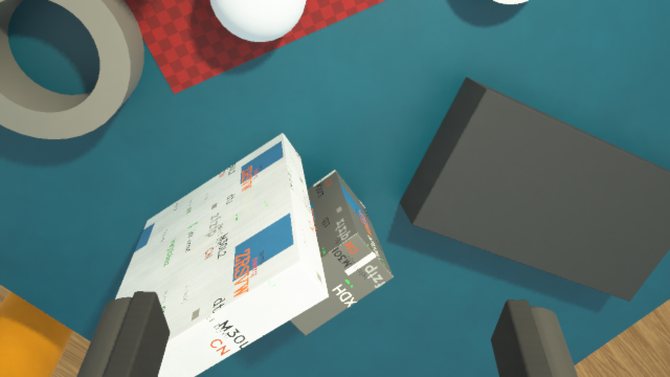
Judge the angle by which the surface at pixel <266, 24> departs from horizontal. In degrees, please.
36°

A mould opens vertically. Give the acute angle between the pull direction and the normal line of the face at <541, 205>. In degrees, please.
0°

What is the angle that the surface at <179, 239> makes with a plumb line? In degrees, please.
0°

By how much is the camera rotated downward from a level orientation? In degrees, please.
64°

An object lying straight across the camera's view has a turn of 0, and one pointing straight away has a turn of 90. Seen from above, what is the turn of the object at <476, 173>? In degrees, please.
24°

